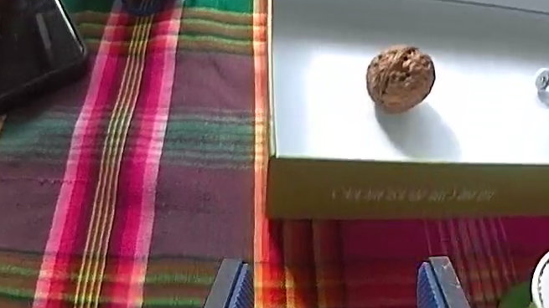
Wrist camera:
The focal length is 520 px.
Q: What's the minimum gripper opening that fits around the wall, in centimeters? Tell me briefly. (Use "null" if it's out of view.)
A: null
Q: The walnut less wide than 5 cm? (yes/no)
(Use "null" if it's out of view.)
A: yes
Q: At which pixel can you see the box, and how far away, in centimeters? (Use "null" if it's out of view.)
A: (502, 187), 17.7 cm
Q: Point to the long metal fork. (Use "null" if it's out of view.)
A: null
